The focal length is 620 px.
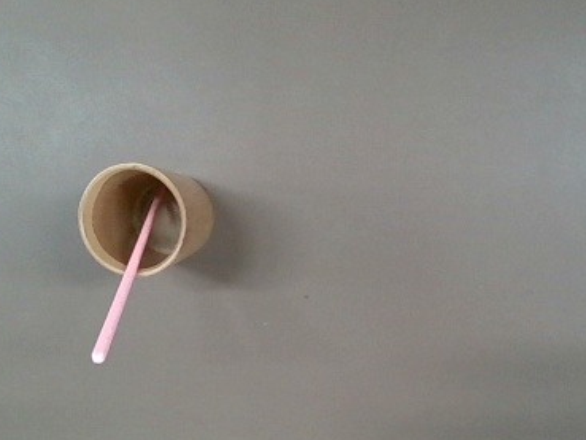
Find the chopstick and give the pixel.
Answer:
(119, 301)

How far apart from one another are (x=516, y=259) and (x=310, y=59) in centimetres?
26.8

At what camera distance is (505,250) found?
574 mm

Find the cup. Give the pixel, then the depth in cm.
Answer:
[194, 218], 49.1 cm

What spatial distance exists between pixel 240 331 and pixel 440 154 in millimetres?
250

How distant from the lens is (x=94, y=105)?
0.58 metres

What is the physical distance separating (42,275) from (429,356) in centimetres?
37.7

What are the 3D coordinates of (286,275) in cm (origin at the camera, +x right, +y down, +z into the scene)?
(-0.6, 5.3, 58.0)

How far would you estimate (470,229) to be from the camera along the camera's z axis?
574 millimetres

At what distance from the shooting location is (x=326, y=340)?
581mm

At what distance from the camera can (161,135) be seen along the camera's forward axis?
1.896 ft

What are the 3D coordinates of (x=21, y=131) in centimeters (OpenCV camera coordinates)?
(-25.0, -8.1, 58.1)

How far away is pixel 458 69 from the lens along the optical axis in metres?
0.57

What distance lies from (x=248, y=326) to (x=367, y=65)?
10.46 inches

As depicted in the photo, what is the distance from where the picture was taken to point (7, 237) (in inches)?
23.03

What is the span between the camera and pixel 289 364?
0.58 metres
